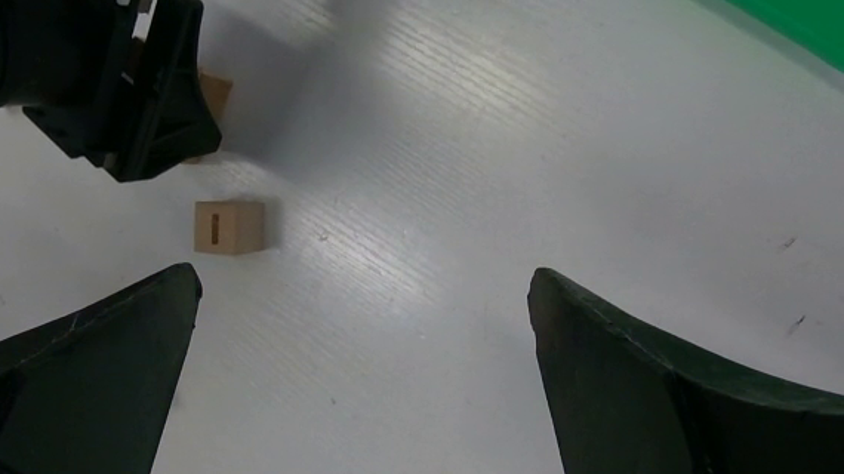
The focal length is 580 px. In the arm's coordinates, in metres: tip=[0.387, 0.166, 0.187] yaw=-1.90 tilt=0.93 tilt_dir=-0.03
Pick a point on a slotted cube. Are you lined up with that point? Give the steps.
Slotted cube: pixel (228, 225)
Going straight down, the gripper lands at: (497, 241)
Error right in the image ~ -0.149 m
Error up in the image ~ 0.008 m
Image right, in the arm's axes = (cos(yaw), sin(yaw)) = (cos(-1.90), sin(-1.90)) = (-0.323, -0.946)
Image up, in the arm's axes = (-sin(yaw), cos(yaw)) = (0.946, -0.323)
Move = error right * image right + error up * image up = -0.149 * (-0.323, -0.946) + 0.008 * (0.946, -0.323) = (0.056, 0.138) m
New position = tip + move = (0.387, 0.166) + (0.056, 0.138) = (0.443, 0.304) m
Length of the move = sqrt(0.056**2 + 0.138**2) = 0.149 m
Lined up (within 0.02 m)? 0.149 >= 0.02, so no
